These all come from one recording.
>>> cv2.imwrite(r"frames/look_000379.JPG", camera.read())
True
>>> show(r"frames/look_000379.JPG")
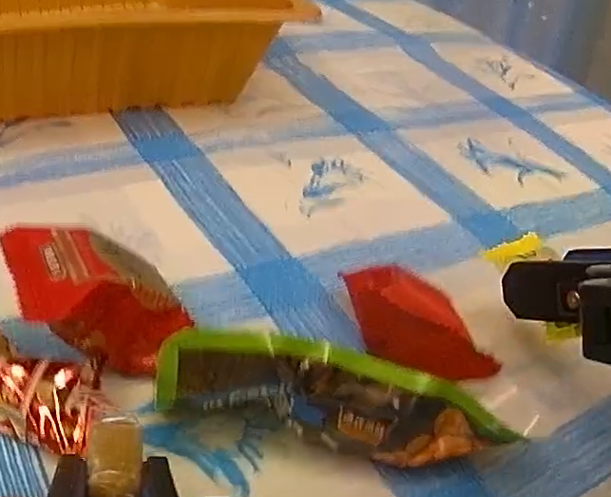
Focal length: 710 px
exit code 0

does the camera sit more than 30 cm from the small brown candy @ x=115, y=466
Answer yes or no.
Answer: no
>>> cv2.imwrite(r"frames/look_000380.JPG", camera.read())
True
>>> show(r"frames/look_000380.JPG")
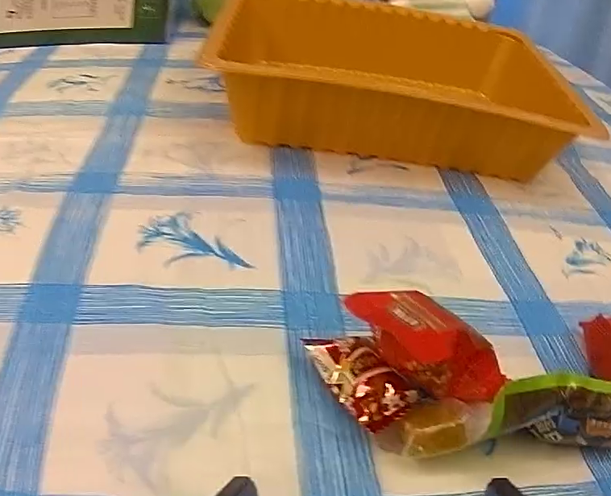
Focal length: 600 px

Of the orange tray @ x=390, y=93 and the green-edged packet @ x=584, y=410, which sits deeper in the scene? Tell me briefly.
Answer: The orange tray is further away.
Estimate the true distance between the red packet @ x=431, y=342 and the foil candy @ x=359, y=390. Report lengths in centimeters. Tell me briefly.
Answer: Around 3.5 cm.
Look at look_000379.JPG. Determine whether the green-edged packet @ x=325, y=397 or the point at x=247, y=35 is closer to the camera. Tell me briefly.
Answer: The green-edged packet @ x=325, y=397, it seems.
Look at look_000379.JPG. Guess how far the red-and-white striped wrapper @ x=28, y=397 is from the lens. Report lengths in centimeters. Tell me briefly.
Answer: The camera is 18.0 cm from the red-and-white striped wrapper @ x=28, y=397.
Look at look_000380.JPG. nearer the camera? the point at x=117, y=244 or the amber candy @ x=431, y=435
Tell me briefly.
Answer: The amber candy @ x=431, y=435, it seems.
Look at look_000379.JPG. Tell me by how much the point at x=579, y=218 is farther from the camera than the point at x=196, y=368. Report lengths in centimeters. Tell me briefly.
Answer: by 17.4 cm
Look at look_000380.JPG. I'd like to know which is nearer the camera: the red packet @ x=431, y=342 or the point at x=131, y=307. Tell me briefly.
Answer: It's the red packet @ x=431, y=342.
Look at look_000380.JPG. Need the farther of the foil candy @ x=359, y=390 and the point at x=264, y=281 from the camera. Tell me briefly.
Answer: I'd go with the point at x=264, y=281.
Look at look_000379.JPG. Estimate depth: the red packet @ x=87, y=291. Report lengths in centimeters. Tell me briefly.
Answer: Around 18.2 cm.
